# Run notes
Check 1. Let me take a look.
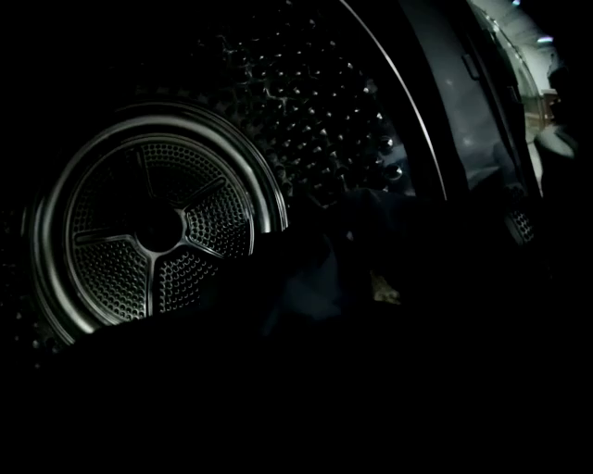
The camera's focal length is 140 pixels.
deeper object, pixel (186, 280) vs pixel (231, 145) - Pixel (231, 145).
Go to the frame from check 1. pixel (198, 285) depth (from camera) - 24.2cm.
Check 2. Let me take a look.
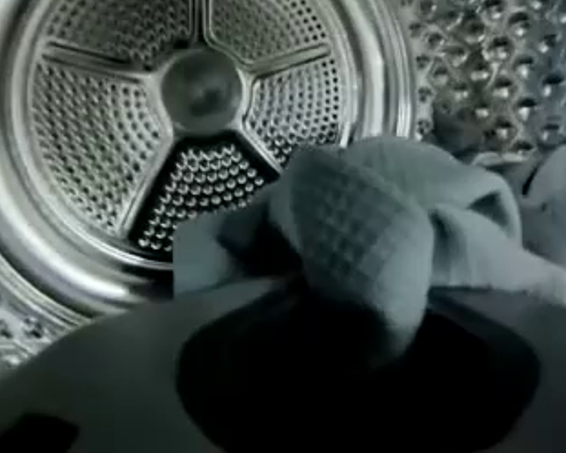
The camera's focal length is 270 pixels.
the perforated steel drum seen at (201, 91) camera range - 28.5cm.
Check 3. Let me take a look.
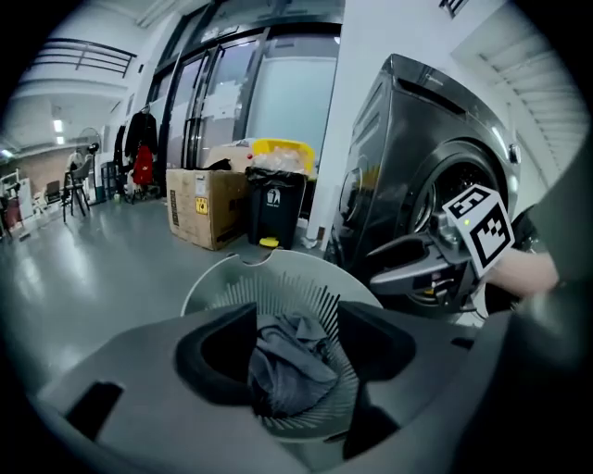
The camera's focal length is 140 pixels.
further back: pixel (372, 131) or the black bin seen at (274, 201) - The black bin seen at (274, 201).
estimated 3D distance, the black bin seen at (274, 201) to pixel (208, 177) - 40.5cm.
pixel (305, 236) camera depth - 128.2cm.
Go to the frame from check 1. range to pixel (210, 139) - 25.6cm.
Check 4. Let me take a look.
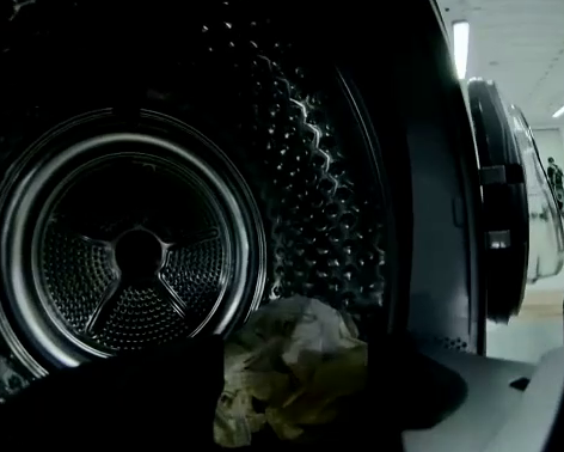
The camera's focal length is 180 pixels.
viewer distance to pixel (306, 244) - 37.7cm.
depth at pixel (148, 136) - 32.5cm.
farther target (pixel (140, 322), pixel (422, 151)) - Pixel (140, 322).
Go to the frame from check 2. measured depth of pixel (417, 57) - 29.5cm.
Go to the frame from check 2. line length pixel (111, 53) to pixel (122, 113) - 6.5cm.
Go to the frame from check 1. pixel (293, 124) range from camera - 24.4cm.
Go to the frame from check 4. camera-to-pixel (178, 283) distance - 34.8cm.
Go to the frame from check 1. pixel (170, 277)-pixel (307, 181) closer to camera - Pixel (170, 277).
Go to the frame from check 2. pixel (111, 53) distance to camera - 24.1cm.
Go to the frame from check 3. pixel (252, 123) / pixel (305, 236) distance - 140.7cm.
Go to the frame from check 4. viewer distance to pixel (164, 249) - 34.0cm.
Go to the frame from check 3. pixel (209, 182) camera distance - 64.1cm.
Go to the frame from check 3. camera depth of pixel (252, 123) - 128.7cm.
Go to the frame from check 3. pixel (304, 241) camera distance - 112.0cm.
